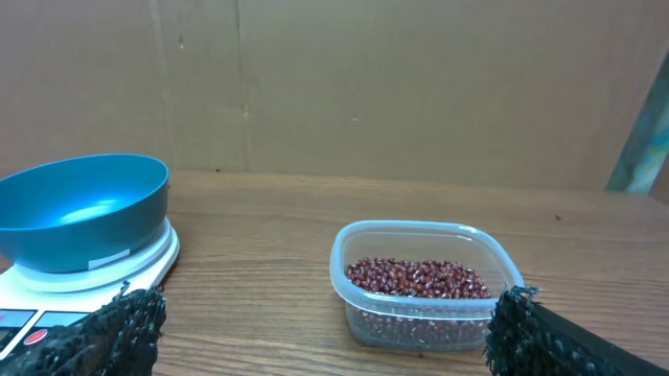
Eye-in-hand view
* **the white scale @ x=31, y=290 lateral offset:** 0.281m to the left
* **depth of the white scale @ x=31, y=290:** 0.314m
* **end effector tip to the dark red beans @ x=417, y=279 distance:** 0.243m
